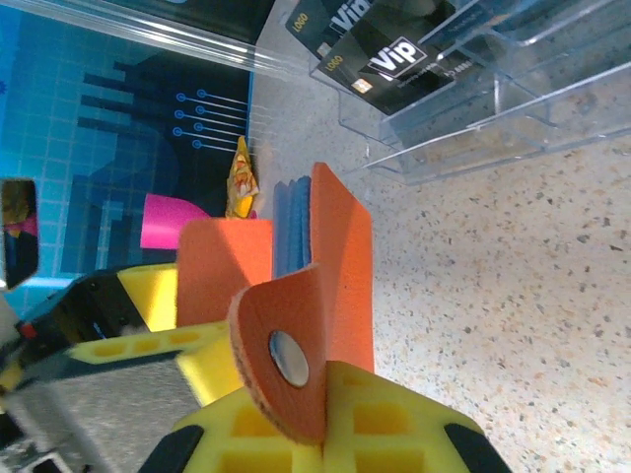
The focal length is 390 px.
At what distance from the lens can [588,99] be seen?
0.148 meters

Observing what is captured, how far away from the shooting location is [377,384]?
0.078 m

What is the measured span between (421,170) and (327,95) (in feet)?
0.643

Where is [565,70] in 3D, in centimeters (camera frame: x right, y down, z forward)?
(10.2, -7.0, 15.7)

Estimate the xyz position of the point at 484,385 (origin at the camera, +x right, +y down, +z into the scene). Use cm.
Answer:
(7.9, 6.8, 18.0)

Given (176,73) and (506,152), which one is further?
(176,73)

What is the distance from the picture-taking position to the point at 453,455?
0.055 m

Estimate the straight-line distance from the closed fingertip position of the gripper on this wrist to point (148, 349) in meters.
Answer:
0.063

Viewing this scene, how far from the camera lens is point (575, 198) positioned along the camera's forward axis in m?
0.149

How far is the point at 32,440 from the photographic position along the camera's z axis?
0.110 m

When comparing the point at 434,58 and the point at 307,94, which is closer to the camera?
the point at 434,58

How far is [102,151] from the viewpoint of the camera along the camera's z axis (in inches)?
27.69

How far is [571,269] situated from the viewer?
14.8cm

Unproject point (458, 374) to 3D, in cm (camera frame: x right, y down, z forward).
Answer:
(7.2, 6.9, 19.6)

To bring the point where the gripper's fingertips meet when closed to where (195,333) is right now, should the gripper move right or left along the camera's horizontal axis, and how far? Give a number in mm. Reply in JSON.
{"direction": "left", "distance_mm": 44}

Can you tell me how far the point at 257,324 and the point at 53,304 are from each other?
6.47 inches

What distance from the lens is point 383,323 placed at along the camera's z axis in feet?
0.864

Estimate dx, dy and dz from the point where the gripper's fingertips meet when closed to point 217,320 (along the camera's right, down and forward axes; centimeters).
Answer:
(-4.2, -0.2, 6.5)

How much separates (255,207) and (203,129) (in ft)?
0.858

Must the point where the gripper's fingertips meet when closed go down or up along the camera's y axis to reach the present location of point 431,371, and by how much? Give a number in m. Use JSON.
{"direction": "down", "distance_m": 0.038}

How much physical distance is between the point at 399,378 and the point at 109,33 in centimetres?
80.3

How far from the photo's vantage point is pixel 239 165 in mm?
666

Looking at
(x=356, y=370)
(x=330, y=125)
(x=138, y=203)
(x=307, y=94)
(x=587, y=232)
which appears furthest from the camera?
(x=138, y=203)

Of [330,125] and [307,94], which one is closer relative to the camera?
[330,125]

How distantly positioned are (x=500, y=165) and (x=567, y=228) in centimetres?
4.7

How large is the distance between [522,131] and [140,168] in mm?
704

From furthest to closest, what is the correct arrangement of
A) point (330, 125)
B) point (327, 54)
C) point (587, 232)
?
1. point (330, 125)
2. point (327, 54)
3. point (587, 232)
